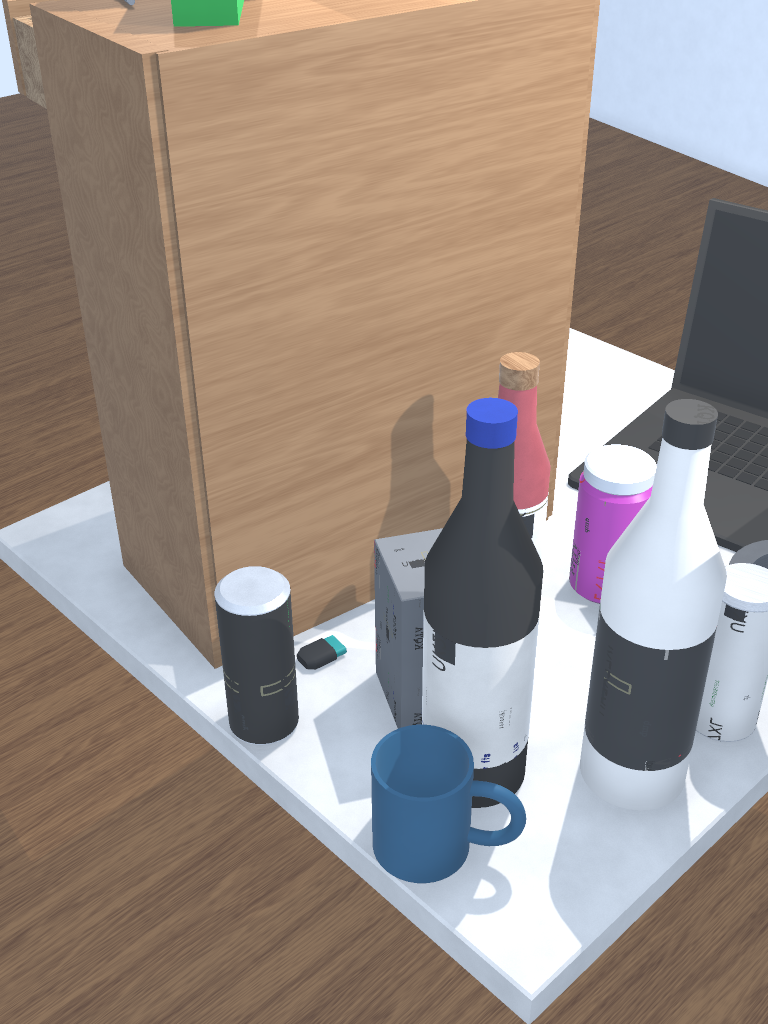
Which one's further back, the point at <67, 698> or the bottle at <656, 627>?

point at <67, 698>

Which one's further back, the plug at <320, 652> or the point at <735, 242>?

point at <735, 242>

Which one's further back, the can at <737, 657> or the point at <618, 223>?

point at <618, 223>

